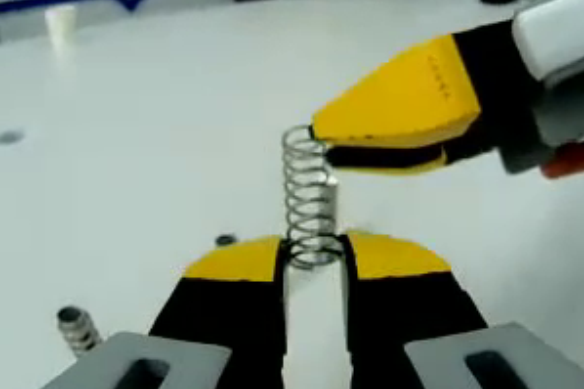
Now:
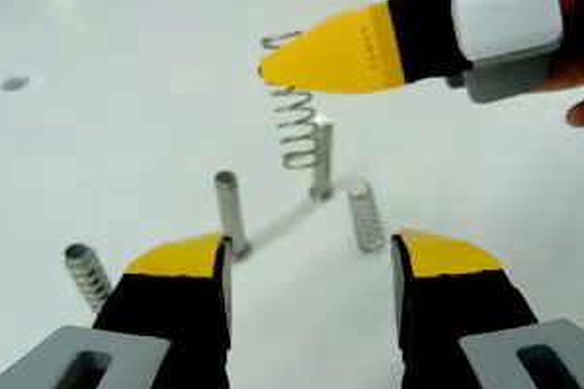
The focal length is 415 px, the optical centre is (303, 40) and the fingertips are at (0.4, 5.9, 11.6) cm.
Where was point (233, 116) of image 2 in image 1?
[233, 180]
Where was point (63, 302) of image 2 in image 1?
[57, 360]
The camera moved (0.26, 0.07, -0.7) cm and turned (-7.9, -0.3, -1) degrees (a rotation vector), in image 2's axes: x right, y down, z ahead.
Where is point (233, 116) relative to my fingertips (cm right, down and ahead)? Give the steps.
In image 1: (233, 180)
Lens distortion: small
Corrected for the turn = (233, 180) rotated by (7.9, 0.3, 1) degrees = (236, 117)
Shift in x = 236 − 233 = 3 px, too small to triangulate
Depth by eye ≈ 35.6 cm
Right of the camera ≈ -6.2 cm
Down from the camera ≈ 6.6 cm
From the fingertips = (right, down, depth) − fingertips = (-6.2, 6.6, 35.6) − (0.4, 5.9, 11.6) = (-6.6, 0.7, 24.0) cm
If I closed now, would that point be between the fingertips? no
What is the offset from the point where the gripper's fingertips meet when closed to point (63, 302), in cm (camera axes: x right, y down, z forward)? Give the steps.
In image 1: (57, 360)
Lens distortion: too large to triangulate
Depth by eye ≈ 16.3 cm
Right of the camera ≈ -13.0 cm
Down from the camera ≈ 14.1 cm
From the fingertips = (right, down, depth) − fingertips = (-13.0, 14.1, 16.3) − (0.4, 5.9, 11.6) = (-13.4, 8.2, 4.7) cm
If I closed now, would that point be between the fingertips? no
